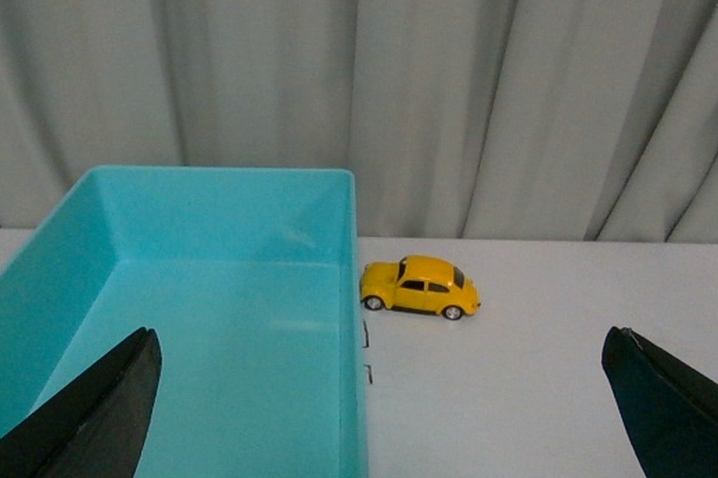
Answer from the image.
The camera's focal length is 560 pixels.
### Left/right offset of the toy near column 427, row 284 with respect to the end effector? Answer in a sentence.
My estimate is 81 mm to the right.

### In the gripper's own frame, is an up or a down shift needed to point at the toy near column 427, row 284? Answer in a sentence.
Move down.

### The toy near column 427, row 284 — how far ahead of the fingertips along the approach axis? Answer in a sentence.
I'd say 307 mm.

